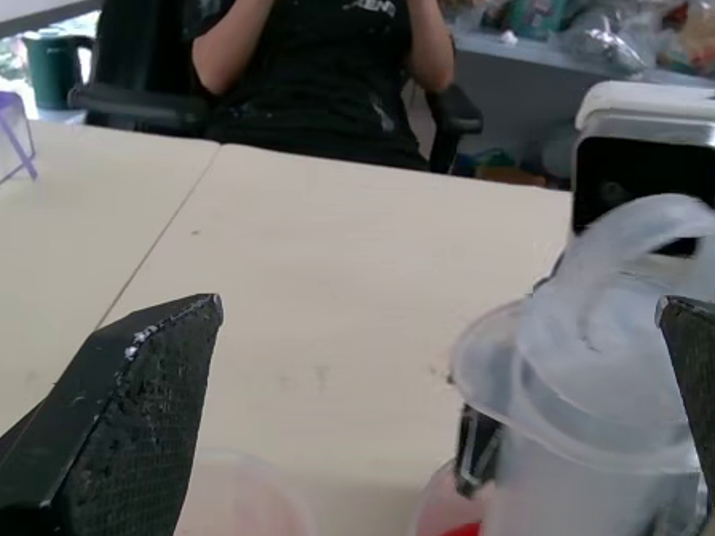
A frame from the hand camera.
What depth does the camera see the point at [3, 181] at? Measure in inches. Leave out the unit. 21.3
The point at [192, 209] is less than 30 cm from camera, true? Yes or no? No.
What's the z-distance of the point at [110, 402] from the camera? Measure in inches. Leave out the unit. 2.6
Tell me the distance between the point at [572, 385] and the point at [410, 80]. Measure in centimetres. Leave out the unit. 99.1
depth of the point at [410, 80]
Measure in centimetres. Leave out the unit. 106.6
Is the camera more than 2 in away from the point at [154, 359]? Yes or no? Yes.
